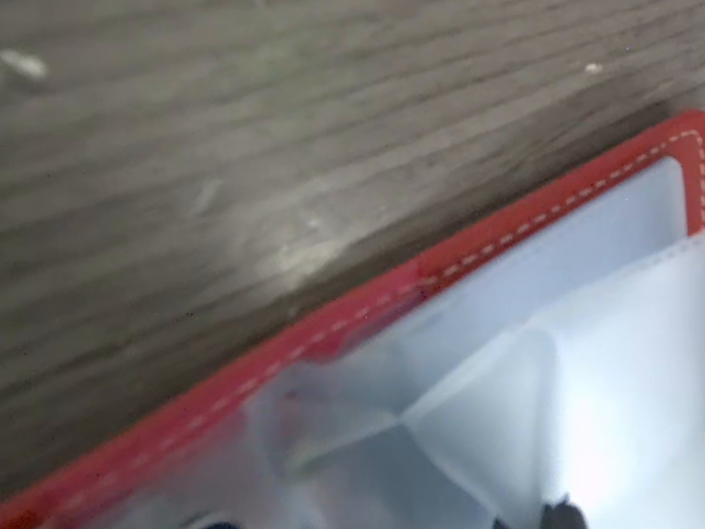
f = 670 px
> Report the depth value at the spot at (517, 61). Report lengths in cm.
The depth is 8.5 centimeters.
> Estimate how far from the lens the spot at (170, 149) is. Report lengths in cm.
Looks like 7.2 centimeters.
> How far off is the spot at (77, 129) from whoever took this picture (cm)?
About 6.8 centimeters.
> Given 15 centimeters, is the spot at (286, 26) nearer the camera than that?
Yes.
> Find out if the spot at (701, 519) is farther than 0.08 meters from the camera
Yes.
